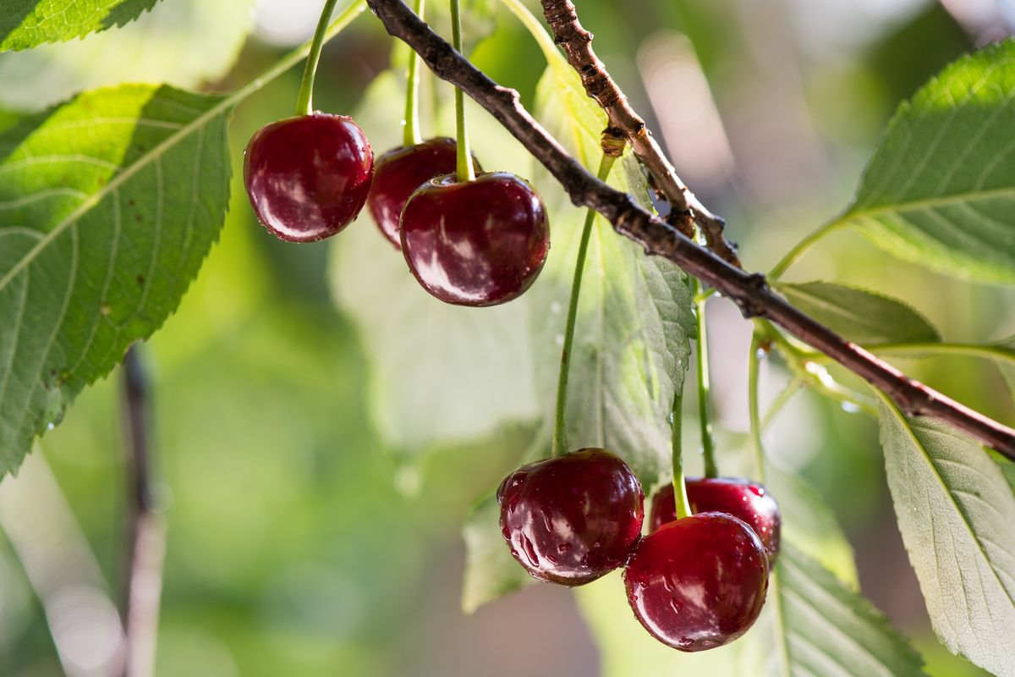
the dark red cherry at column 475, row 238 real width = 2.0cm
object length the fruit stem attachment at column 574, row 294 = 4.7cm
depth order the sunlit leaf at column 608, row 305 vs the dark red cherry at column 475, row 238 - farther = the sunlit leaf
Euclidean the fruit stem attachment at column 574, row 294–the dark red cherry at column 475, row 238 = 2.2cm
